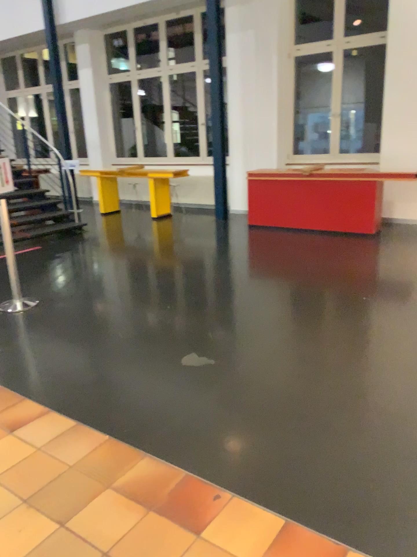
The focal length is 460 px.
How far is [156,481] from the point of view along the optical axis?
2031mm

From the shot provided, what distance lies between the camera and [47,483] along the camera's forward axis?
6.74 feet

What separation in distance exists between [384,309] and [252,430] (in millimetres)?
2021

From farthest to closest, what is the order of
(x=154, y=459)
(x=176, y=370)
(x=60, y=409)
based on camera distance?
1. (x=176, y=370)
2. (x=60, y=409)
3. (x=154, y=459)

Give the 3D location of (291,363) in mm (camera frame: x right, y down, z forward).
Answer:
(553, 601, 3029)

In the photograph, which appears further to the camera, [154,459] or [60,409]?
[60,409]

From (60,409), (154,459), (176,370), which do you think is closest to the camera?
(154,459)

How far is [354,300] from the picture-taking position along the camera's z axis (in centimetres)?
407

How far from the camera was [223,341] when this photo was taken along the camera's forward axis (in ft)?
11.1

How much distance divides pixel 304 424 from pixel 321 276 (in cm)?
258

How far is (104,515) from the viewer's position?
185 cm

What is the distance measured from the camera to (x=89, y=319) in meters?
3.89

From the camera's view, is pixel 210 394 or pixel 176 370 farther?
pixel 176 370

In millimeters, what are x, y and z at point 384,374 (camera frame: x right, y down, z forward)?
(1094, 629, 2830)

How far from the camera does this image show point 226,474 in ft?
6.72

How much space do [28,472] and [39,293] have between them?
2702 millimetres

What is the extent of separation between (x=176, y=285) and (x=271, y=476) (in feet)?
9.25

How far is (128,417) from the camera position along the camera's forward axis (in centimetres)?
250

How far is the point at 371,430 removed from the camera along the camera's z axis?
2293 mm

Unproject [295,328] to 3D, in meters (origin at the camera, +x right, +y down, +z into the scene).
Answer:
(0.69, 0.44, 3.57)

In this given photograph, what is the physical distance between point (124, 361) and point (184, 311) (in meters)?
0.96

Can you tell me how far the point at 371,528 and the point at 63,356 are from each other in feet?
7.49
